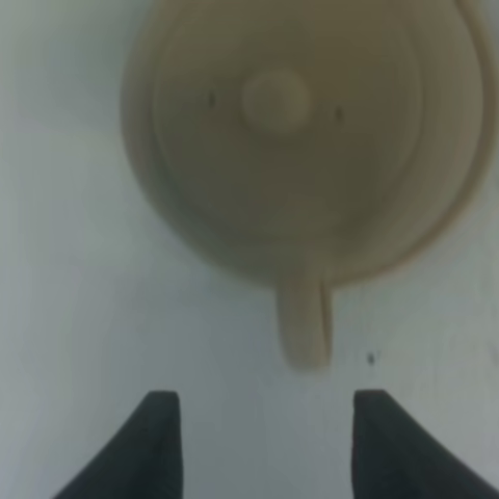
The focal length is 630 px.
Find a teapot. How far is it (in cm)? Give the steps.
Position in the image: (300, 134)
Edge pixels: (140, 185), (473, 185)
Span in pixels = 473 - 140 = 333 px
Actual span: about 10.8 cm
Depth = focal length * actual span / span in pixels = 630 * 10.8 / 333 = 20.4 cm
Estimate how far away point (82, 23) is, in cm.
21.0
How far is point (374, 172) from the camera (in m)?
0.20
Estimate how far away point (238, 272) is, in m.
0.22
